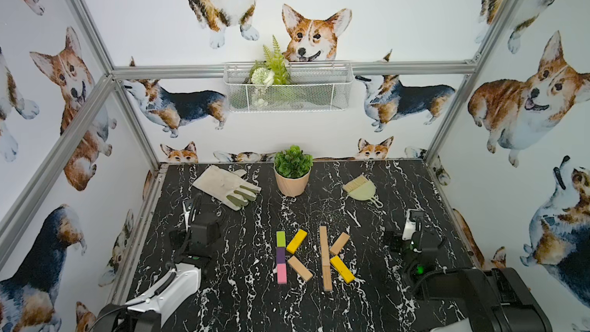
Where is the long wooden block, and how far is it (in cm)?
(295, 263), 93.4 cm
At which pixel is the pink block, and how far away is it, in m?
(281, 275), 0.893 m
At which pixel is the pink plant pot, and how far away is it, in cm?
(293, 188), 106.3 cm
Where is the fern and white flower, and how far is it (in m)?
(272, 70), 0.834 m
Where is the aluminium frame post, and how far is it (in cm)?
(85, 21), 80.5 cm
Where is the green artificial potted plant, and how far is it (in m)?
(293, 162), 1.028 m
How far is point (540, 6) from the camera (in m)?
0.744
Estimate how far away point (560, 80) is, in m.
0.702
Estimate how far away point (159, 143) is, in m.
1.190
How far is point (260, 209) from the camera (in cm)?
108.7
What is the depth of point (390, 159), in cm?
126.9
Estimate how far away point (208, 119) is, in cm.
110.9
